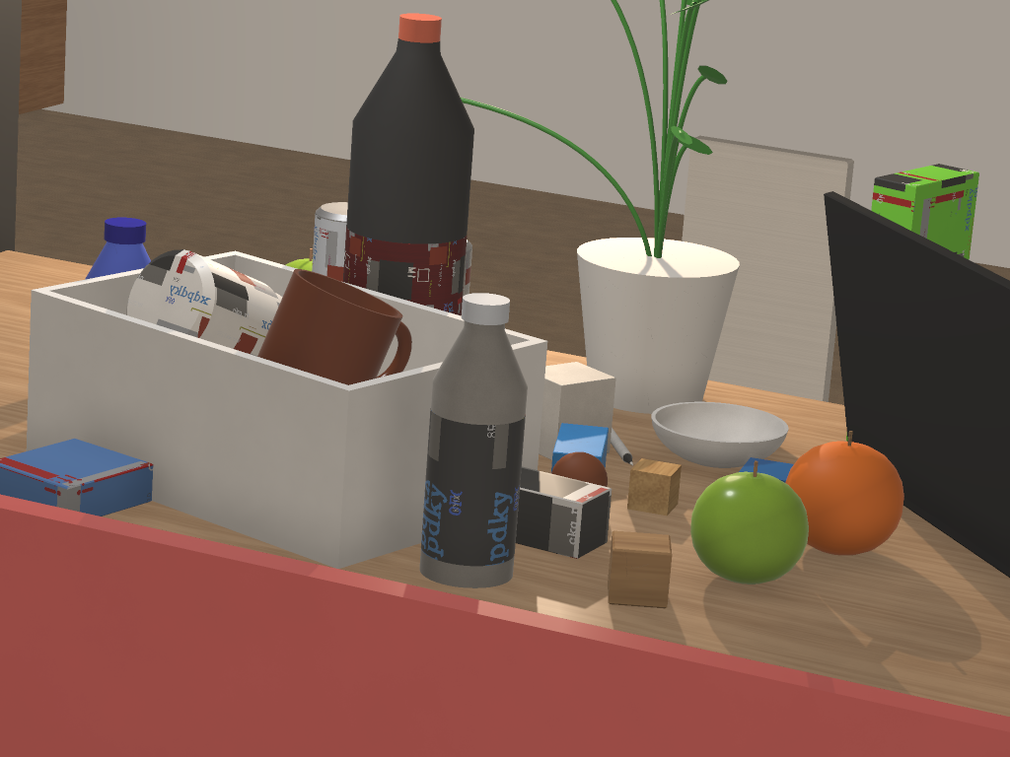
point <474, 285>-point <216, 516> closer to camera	point <216, 516>
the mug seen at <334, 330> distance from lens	6.5 feet
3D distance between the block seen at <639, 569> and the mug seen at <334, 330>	0.9 feet
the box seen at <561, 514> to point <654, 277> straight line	1.1 feet
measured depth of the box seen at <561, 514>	6.5 feet
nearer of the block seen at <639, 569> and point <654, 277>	the block seen at <639, 569>
